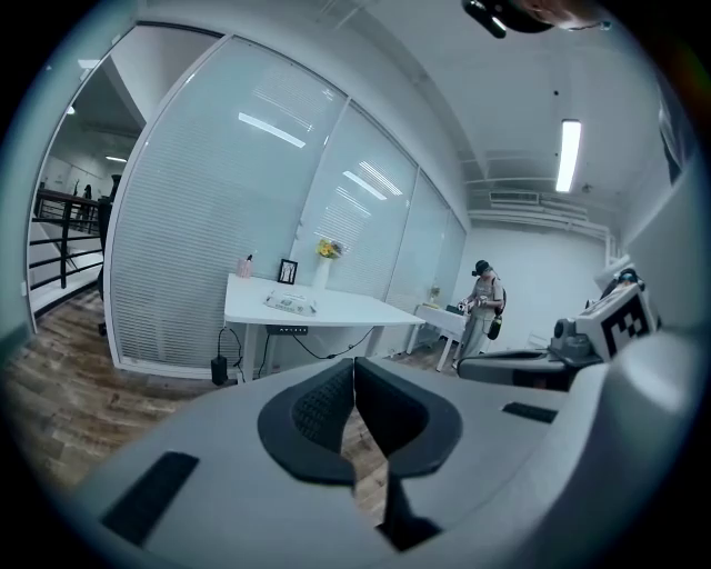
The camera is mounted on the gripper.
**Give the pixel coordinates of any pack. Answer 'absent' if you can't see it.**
<291, 301>

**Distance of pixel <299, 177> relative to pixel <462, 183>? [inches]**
about 126.6 in

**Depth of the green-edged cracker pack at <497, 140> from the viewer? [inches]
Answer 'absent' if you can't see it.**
absent

